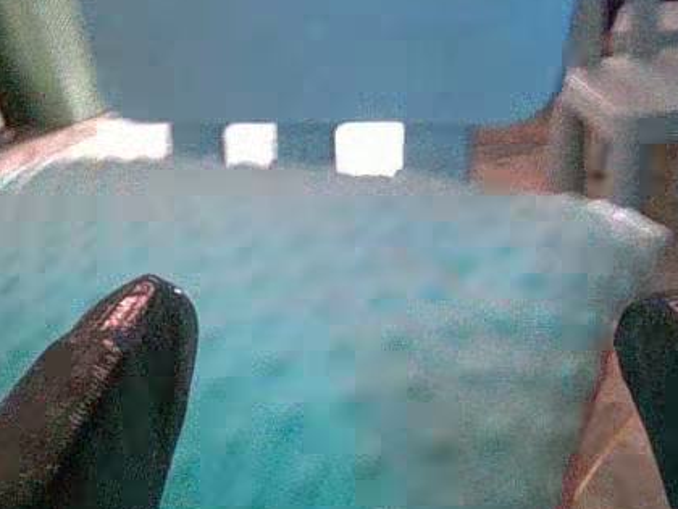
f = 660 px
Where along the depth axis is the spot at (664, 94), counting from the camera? The camera is separated from the spot at (664, 94) by 88.8 cm.
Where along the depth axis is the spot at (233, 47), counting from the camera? The camera is separated from the spot at (233, 47) by 43.0 cm.
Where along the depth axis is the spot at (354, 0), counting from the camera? The camera is separated from the spot at (354, 0) by 38.6 cm.
